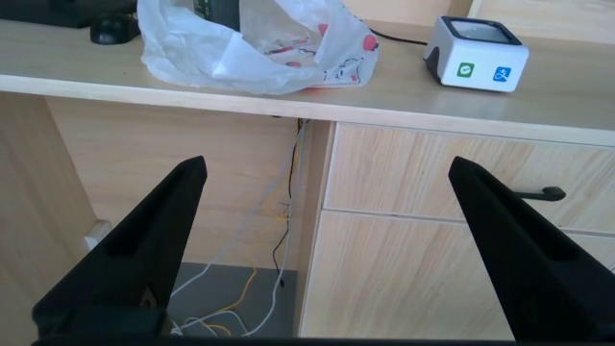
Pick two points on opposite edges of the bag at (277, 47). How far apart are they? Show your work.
Real size ≈ 28.3 cm
Edge pixels: (145, 47), (378, 47)
Apparent size = 378 − 145 = 233 px
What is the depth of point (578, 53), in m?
0.58
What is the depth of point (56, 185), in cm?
87.9
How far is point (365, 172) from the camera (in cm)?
38.7
